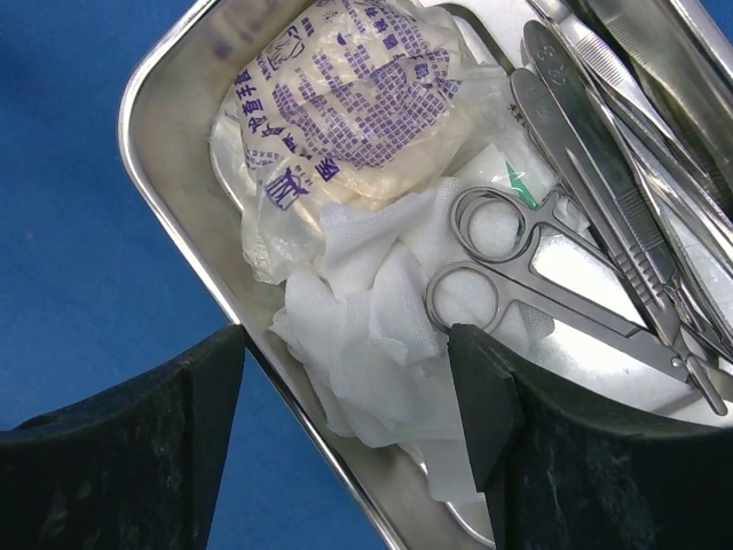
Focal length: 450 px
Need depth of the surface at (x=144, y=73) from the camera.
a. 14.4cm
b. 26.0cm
a
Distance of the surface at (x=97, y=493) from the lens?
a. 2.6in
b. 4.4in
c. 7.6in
a
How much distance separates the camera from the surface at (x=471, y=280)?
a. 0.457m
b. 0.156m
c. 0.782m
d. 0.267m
b
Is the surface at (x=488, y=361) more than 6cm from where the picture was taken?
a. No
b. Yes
b
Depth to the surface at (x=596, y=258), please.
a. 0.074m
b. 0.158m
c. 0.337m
b
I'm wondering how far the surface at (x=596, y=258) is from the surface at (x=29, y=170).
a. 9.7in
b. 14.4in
a
